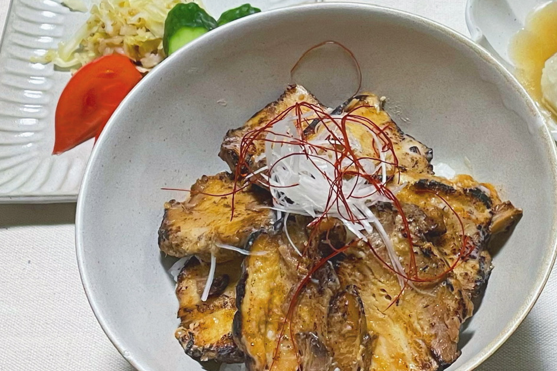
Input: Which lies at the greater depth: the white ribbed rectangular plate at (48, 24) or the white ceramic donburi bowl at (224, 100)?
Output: The white ribbed rectangular plate.
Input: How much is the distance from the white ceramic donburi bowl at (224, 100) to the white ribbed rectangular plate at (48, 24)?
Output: 13.1cm.
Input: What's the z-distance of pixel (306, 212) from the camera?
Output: 48.8cm.
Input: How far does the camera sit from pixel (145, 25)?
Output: 60.2cm.
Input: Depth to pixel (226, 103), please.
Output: 52.7cm.
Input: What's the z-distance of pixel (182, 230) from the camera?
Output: 48.9cm.
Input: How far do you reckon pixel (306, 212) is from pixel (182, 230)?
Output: 4.5cm.
